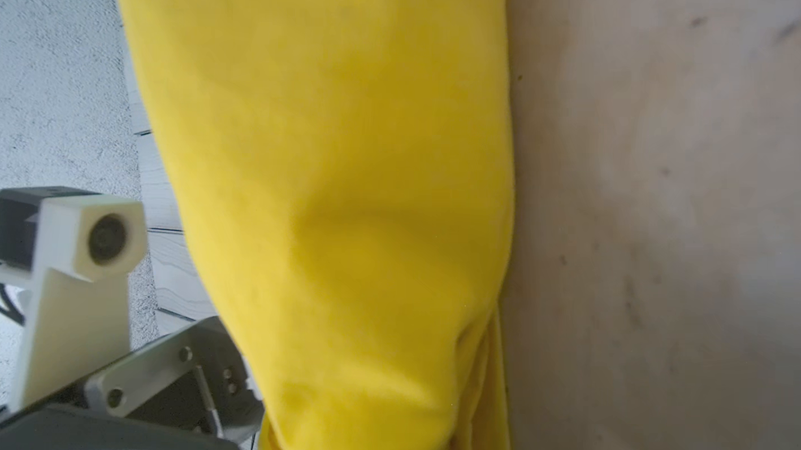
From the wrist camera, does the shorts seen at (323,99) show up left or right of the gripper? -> left
